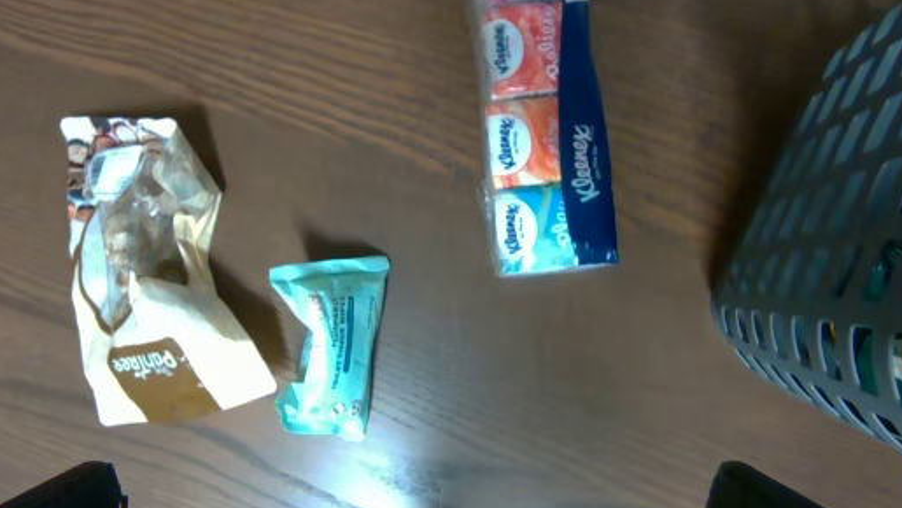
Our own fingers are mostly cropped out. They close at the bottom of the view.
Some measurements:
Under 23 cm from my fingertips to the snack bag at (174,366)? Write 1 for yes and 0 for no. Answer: 0
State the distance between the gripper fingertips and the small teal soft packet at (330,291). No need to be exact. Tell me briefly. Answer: About 28 cm.
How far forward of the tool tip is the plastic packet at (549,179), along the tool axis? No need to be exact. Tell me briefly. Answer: Something like 26 cm.
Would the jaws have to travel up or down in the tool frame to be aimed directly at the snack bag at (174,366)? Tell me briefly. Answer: Move the gripper down.
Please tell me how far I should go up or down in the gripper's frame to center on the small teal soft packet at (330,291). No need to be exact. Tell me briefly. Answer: The gripper should go 9 cm down.
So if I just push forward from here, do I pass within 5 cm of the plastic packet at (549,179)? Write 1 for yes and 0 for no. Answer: 0
